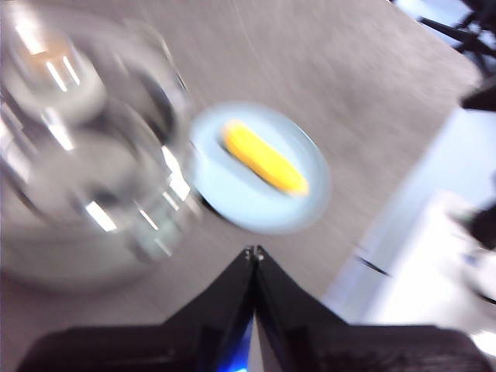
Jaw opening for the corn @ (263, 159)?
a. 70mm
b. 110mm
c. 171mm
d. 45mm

d. 45mm

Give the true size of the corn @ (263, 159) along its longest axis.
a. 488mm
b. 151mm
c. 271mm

b. 151mm

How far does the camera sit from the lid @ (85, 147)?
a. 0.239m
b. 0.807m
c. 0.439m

c. 0.439m

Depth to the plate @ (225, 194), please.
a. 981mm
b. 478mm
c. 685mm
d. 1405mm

b. 478mm

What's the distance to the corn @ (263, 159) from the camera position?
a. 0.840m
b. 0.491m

b. 0.491m

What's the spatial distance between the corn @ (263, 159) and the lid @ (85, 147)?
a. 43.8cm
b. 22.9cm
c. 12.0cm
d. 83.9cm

b. 22.9cm

